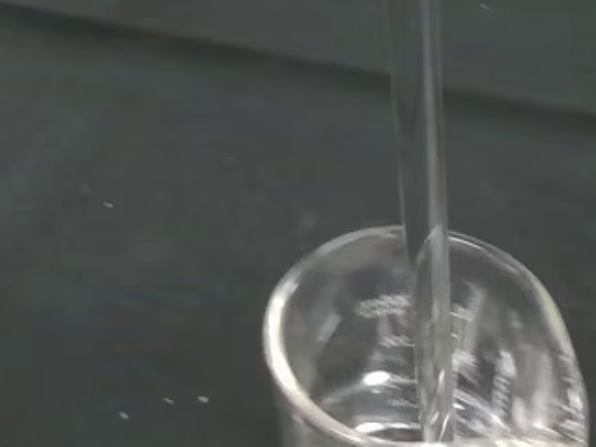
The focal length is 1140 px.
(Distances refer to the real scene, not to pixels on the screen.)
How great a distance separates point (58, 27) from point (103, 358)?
0.193m

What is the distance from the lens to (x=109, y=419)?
366 mm

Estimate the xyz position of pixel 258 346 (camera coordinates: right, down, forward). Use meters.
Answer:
(-0.013, 0.042, 0.385)

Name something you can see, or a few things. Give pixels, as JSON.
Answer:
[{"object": "small clear beaker", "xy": [413, 436]}, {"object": "thin glass rod", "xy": [417, 98]}]

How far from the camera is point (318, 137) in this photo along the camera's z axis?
45.6 centimetres

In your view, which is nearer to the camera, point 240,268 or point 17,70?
point 240,268

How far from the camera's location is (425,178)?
0.433 meters

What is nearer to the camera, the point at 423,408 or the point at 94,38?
the point at 423,408

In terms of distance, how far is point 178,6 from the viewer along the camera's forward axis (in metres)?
0.520

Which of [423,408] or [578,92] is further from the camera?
[578,92]

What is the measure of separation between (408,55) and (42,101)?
0.511 ft

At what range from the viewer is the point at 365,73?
482mm

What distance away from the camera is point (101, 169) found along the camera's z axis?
0.449 meters

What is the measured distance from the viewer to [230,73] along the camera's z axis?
486mm

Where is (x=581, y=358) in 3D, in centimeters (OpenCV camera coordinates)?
(9.1, 4.4, 37.7)

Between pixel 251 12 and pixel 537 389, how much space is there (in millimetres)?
287

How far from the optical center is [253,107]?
0.470 metres

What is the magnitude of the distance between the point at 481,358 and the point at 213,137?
19.3 centimetres
